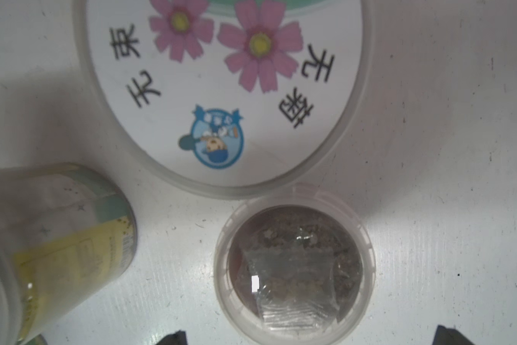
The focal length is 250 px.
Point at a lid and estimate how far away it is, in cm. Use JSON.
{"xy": [221, 46], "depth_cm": 6.9}
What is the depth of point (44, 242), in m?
0.112
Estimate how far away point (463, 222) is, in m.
0.163
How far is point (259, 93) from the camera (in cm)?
7.1
